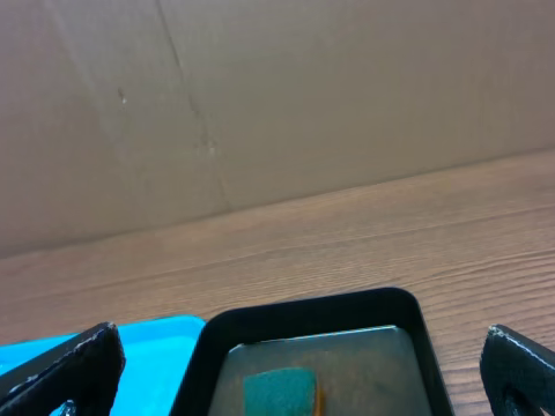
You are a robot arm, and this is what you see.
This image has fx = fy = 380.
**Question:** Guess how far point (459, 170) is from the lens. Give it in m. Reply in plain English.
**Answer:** Seen from the camera, point (459, 170) lies at a depth of 0.57m.

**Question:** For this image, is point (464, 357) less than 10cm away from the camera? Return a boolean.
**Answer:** false

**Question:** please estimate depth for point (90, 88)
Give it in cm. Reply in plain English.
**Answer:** The distance between the lens and point (90, 88) is 58cm.

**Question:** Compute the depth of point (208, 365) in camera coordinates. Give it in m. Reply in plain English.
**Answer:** Looking through the camera, point (208, 365) is about 0.33m away.

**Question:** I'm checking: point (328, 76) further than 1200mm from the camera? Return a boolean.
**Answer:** false

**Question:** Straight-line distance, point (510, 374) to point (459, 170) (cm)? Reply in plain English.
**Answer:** From point (510, 374) to point (459, 170) it is 56cm.

